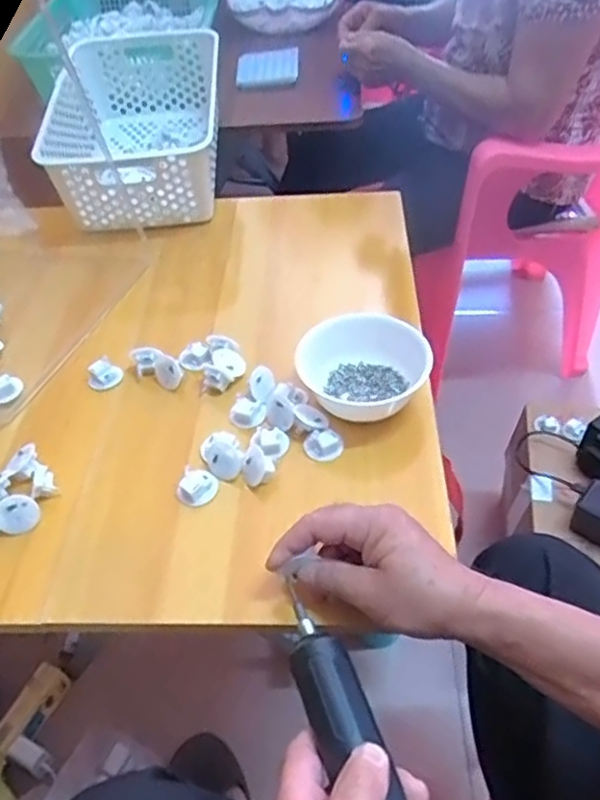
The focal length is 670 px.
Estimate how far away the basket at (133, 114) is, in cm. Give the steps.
Opposite edges: (127, 34), (127, 229)
True size ≈ 25.3 cm
Size in pixels = 229 - 34 = 195 px
Depth = focal length · true size / size in pixels = 670 · 25.3 / 195 = 86.9 cm
